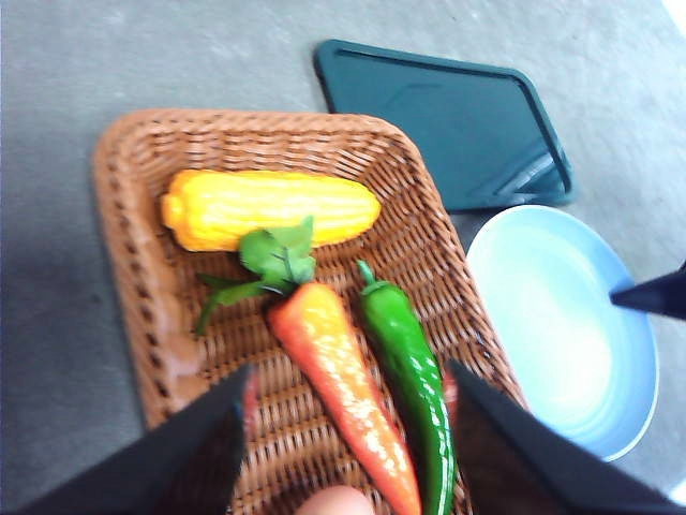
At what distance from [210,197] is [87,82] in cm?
13.9

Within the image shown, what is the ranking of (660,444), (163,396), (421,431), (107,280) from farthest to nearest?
(660,444)
(421,431)
(107,280)
(163,396)

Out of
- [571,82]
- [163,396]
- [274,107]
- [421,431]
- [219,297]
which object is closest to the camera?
[163,396]

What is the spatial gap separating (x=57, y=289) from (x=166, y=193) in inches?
2.89

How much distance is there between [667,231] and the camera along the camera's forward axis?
0.581 meters

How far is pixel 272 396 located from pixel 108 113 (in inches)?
7.94

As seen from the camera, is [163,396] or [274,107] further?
[274,107]

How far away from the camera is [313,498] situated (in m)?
0.242

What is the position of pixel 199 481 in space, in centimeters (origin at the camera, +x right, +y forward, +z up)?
(-2.8, 8.7, -4.0)

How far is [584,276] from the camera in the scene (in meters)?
0.467

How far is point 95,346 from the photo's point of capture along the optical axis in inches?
9.86

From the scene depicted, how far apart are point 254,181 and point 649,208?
20.15 inches

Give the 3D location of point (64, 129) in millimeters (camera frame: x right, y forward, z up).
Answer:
(-172, 288, 75)

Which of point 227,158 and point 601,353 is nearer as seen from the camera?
point 227,158

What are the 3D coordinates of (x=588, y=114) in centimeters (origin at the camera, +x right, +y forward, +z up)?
(28.5, 60.2, 17.5)

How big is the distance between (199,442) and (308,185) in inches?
8.23

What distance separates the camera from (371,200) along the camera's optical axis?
0.314 metres

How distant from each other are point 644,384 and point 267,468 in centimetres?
34.0

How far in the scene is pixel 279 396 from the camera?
278 millimetres

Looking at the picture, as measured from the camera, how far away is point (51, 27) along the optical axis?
1.017ft

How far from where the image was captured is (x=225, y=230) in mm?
251

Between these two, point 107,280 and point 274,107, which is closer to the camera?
point 107,280

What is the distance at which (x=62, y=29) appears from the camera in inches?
12.33
